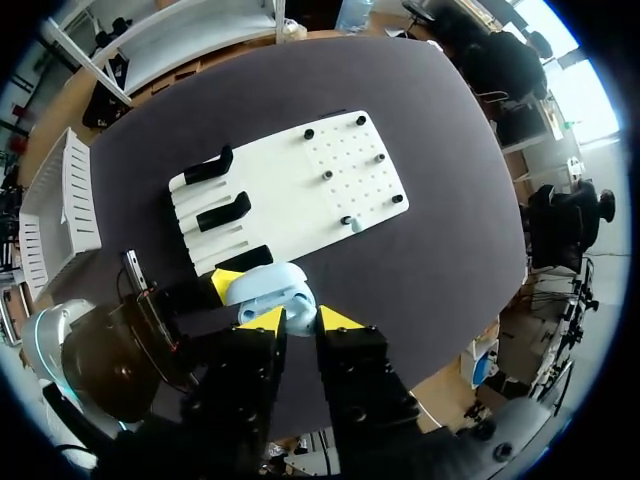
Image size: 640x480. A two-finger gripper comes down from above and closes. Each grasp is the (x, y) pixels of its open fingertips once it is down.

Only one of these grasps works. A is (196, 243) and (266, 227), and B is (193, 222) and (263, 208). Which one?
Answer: B

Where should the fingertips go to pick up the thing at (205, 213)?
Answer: [[221, 198], [233, 231]]

